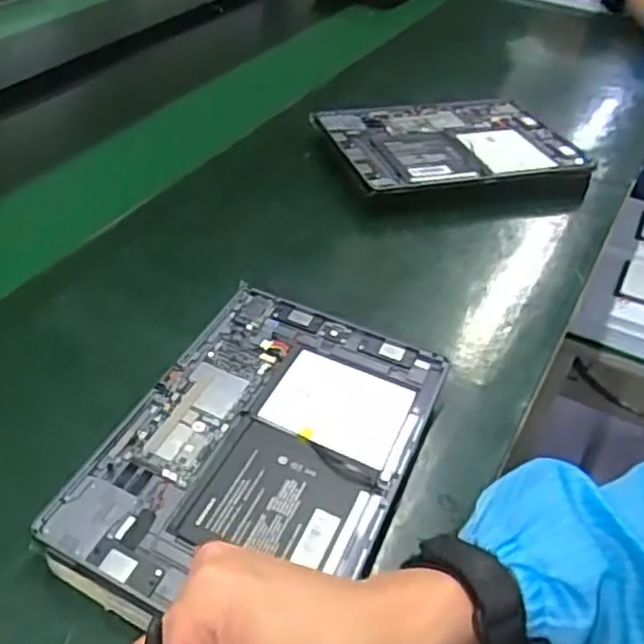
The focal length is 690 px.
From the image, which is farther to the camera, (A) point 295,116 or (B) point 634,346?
(B) point 634,346

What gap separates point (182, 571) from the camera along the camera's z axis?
359 millimetres

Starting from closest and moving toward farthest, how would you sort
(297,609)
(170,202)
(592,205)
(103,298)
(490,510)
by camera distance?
1. (297,609)
2. (490,510)
3. (103,298)
4. (170,202)
5. (592,205)

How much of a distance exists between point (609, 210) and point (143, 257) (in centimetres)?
47.1

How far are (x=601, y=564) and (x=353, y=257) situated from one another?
368mm

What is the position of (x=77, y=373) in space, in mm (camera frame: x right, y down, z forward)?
(-183, 39, 492)

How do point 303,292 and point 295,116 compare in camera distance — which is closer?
point 303,292

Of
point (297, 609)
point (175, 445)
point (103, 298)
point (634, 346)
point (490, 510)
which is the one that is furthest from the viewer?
point (634, 346)

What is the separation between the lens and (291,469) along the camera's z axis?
1.371 ft

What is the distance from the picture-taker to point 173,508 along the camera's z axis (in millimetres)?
386

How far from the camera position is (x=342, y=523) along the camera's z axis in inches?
15.57

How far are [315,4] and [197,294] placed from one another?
0.979 metres

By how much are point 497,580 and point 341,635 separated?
79mm

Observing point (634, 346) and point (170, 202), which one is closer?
point (170, 202)

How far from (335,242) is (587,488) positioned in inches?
14.10

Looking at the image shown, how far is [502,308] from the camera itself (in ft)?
1.975

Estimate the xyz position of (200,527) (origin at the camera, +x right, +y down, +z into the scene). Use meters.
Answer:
(-0.069, 0.114, 0.380)

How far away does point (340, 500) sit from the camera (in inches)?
16.01

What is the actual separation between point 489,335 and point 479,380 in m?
0.062

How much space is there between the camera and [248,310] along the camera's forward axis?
1.719 ft

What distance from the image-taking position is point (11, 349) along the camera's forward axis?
493 millimetres

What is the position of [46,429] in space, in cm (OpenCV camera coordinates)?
(-19.0, 7.4, 45.1)

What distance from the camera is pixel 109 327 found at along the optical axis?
1.727 ft
